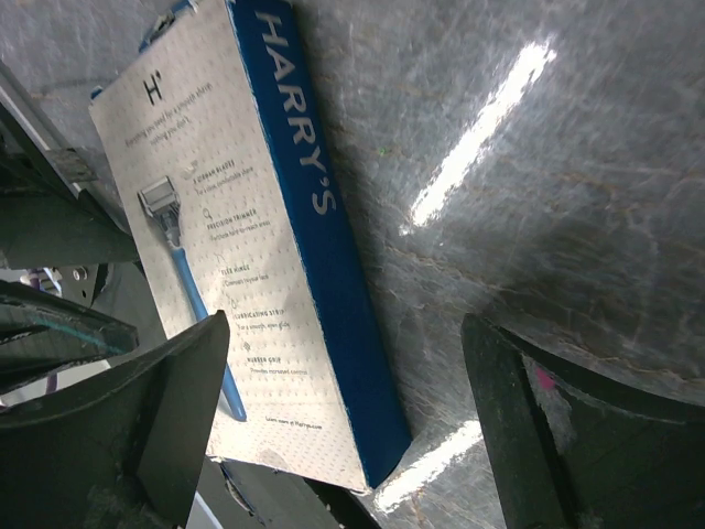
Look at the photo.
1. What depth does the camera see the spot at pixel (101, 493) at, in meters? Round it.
0.07 meters
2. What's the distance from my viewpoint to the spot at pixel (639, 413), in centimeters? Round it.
7 centimeters
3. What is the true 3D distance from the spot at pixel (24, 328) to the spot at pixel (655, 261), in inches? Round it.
9 inches
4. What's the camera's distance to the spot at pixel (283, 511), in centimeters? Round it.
26 centimeters
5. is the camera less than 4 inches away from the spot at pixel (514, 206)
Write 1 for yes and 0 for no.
0
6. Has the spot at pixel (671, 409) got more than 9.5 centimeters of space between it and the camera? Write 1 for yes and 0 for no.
0
